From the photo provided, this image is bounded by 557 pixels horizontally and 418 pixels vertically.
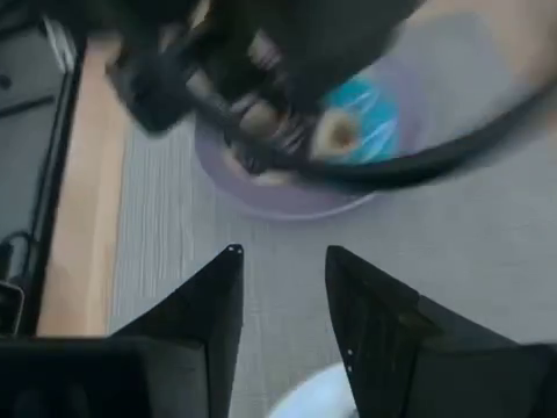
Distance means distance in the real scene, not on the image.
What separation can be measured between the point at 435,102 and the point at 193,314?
1.094 feet

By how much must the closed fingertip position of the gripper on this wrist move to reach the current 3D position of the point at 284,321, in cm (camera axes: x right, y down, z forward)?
(0.2, 6.3, 16.4)

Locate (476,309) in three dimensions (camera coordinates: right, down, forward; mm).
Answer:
(131, 67, 257)

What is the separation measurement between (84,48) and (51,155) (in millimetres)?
179

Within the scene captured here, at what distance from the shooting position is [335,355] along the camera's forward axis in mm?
258

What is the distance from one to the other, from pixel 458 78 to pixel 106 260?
1.170ft

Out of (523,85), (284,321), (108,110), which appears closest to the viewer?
(284,321)

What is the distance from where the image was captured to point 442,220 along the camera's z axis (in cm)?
29.0

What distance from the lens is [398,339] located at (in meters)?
0.066

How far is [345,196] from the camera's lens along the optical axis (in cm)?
30.9

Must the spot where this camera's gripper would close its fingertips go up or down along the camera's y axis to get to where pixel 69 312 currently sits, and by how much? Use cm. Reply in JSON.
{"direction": "down", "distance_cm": 7.0}

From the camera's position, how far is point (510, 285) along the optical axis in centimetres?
26.1

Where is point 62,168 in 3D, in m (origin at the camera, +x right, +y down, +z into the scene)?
(-0.239, -0.044, 0.393)

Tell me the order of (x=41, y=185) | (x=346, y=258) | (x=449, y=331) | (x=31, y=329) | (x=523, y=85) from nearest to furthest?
(x=449, y=331) < (x=346, y=258) < (x=31, y=329) < (x=523, y=85) < (x=41, y=185)

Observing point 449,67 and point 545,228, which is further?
point 449,67

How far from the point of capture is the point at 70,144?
0.406m

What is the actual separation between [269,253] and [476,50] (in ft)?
0.885

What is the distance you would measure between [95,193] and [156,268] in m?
0.117

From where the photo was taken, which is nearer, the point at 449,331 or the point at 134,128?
the point at 449,331

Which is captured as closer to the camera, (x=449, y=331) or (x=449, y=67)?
(x=449, y=331)

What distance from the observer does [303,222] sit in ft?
0.999

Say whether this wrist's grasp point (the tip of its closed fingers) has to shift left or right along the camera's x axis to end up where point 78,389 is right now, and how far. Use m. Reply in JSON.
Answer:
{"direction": "left", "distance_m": 0.021}

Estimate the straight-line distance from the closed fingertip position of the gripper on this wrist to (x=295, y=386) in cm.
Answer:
17.5

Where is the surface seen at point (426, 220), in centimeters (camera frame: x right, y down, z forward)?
(11.1, 0.8, 29.2)

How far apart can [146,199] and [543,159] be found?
0.331 meters

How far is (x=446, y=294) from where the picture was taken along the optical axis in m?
0.265

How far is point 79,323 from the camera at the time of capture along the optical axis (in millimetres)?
299
